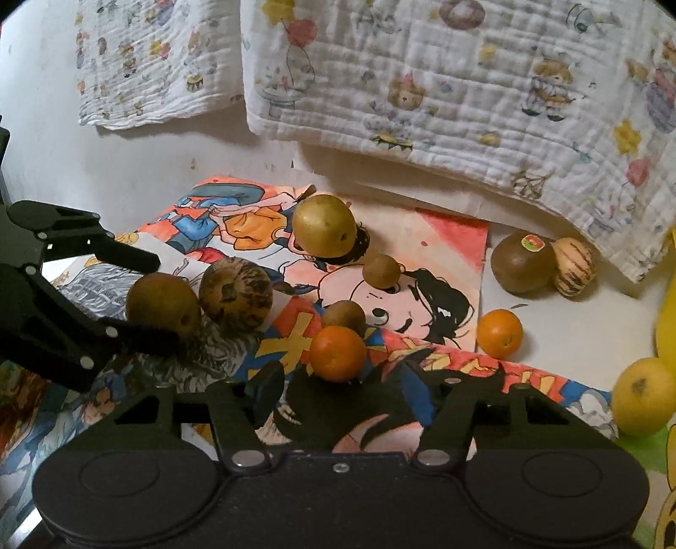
distance camera the point at (x=110, y=83)
[cm] -> around 34.4 cm
distance camera the point at (x=488, y=177)
[cm] -> around 23.8 cm
distance camera the point at (x=143, y=292)
[cm] -> around 17.4 cm
distance camera the point at (x=421, y=313)
[cm] -> around 23.3 cm
distance camera the point at (x=402, y=430)
[cm] -> around 16.1 cm
distance camera the point at (x=108, y=282)
[cm] -> around 23.6 cm
From this vantage point, how far off is the point at (x=543, y=158) (cm)? -> around 20.6 cm
Estimate the real-world distance between the point at (x=421, y=313) and the point at (x=143, y=292). [cm] -> around 19.6 cm
